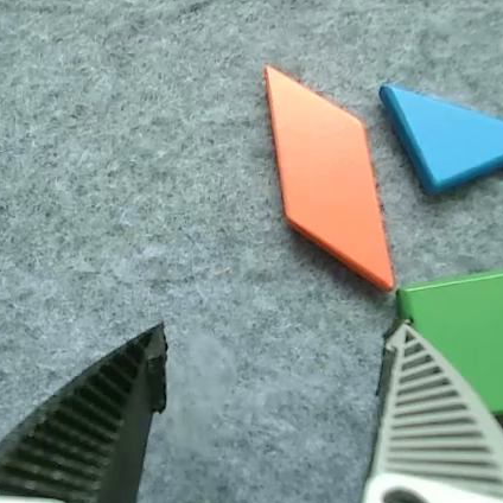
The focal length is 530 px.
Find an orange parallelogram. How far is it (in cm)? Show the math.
Location: (331, 205)
Opposite edges: (281, 187), (372, 169)
Span in pixels = √((372 − 281)² + (187 − 169)²) = 93 px
Actual span ≈ 2.5 cm
Distance from the camera = focal length × actual span ÷ span in pixels = 530 × 2.5 ÷ 93 = 14.2 cm
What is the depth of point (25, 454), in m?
0.087
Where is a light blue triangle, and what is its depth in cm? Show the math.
Location: (454, 144)
Opposite edges: (443, 190), (469, 109)
Span in pixels = √((469 − 443)² + (190 − 109)²) = 85 px
Actual span ≈ 2.3 cm
Distance from the camera = focal length × actual span ÷ span in pixels = 530 × 2.3 ÷ 85 = 14.3 cm
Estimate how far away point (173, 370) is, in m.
0.155
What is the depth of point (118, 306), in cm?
16.1
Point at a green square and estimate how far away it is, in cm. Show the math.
Location: (492, 324)
Opposite edges: (474, 274), (498, 413)
Span in pixels = √((498 − 474)² + (413 − 274)²) = 141 px
Actual span ≈ 3.4 cm
Distance from the camera = focal length × actual span ÷ span in pixels = 530 × 3.4 ÷ 141 = 12.8 cm
